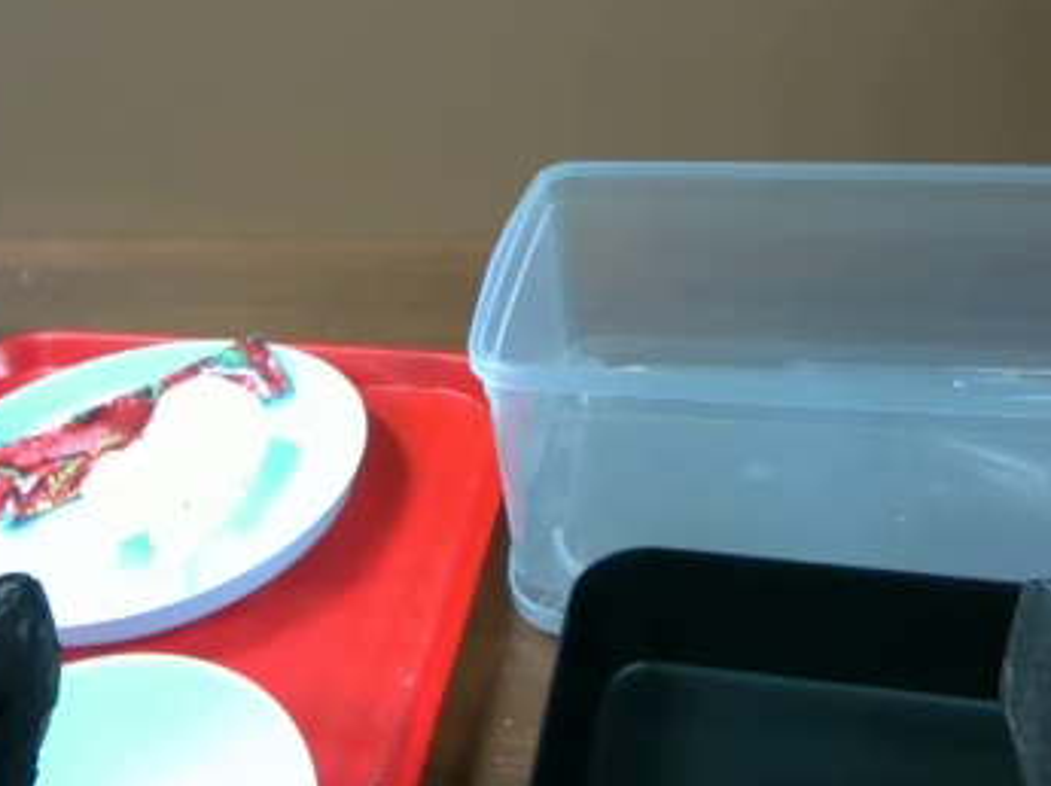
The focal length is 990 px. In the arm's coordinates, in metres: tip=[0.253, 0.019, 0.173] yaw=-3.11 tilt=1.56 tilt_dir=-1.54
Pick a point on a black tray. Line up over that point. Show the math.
Black tray: pixel (772, 686)
Going straight down, the gripper lands: below the image
Error right in the image ≈ 0.068 m
Error up in the image ≈ 0.152 m
Image right, in the arm's axes = (cos(yaw), sin(yaw)) = (cos(-3.11), sin(-3.11)) = (-1.000, -0.032)
Image up, in the arm's axes = (-sin(yaw), cos(yaw)) = (0.032, -1.000)
Move = error right · image right + error up · image up = 0.068 · (-1.000, -0.032) + 0.152 · (0.032, -1.000) = (-0.063, -0.154) m
Target = tip + move = (0.253, 0.019) + (-0.063, -0.154) = (0.190, -0.135) m
Distance to move = √((-0.063)² + (-0.154)²) = 0.166 m
Already lined up (within 0.02 m)? 0.166 ≥ 0.02, so no
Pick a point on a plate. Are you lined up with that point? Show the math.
Plate: pixel (123, 598)
Going straight down, the gripper lands: below the image
Error right in the image ≈ -0.154 m
Error up in the image ≈ 0.194 m
Image right, in the arm's axes = (cos(yaw), sin(yaw)) = (cos(-3.11), sin(-3.11)) = (-1.000, -0.032)
Image up, in the arm's axes = (-sin(yaw), cos(yaw)) = (0.032, -1.000)
Move = error right · image right + error up · image up = -0.154 · (-1.000, -0.032) + 0.194 · (0.032, -1.000) = (0.160, -0.189) m
Target = tip + move = (0.253, 0.019) + (0.160, -0.189) = (0.413, -0.170) m
Distance to move = √(0.160² + (-0.189)²) = 0.248 m
Lined up (within 0.02 m)? 0.248 ≥ 0.02, so no
